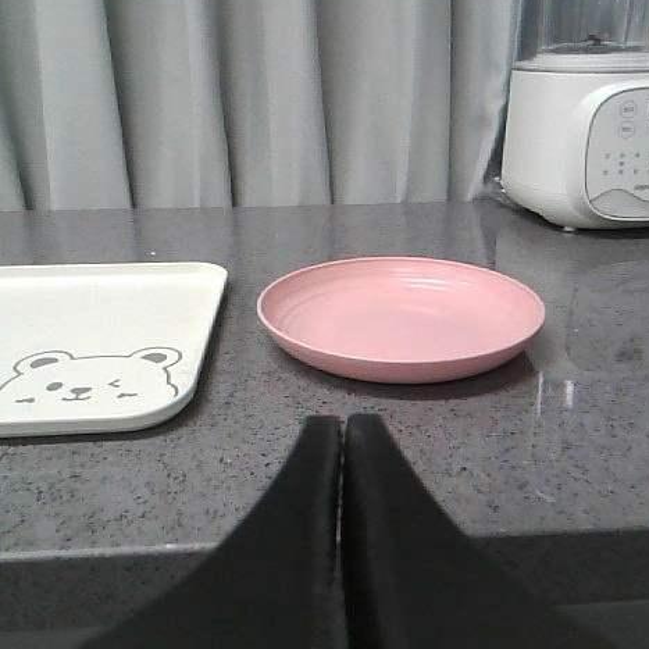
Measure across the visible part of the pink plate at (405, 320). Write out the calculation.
True size ≈ 18.6 cm
Edge pixels: (261, 320), (542, 320)
Size in the image = 542 - 261 = 281 px
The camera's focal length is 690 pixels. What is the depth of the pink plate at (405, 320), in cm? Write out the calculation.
Distance = focal length * true size / size in the image = 690 * 18.6 / 281 = 45.7 cm
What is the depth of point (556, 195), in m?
0.72
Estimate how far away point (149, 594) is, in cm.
29.4
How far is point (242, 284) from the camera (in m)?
0.60
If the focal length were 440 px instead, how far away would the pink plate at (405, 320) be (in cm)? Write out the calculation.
Distance = focal length * true size / size in the image = 440 * 18.6 / 281 = 29.1 cm
